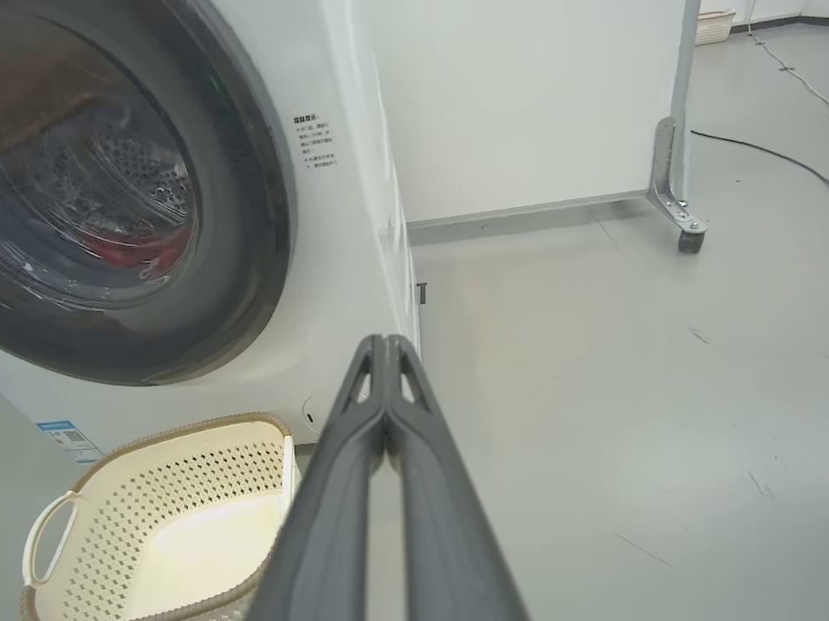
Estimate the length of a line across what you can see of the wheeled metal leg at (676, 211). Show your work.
Real size ~ 24.7 cm
Opposite edges: (654, 137), (689, 252)
Size in the image = sqrt((689 - 654)**2 + (252 - 137)**2) = 120 px
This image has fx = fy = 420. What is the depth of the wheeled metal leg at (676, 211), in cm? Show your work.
Depth = focal length * real size / size in the image = 420 * 24.7 / 120 = 86.5 cm
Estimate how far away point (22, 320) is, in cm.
48.4
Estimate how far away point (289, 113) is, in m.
0.353
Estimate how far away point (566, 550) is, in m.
0.454
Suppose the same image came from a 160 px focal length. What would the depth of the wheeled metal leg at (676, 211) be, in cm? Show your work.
Depth = focal length * real size / size in the image = 160 * 24.7 / 120 = 32.9 cm
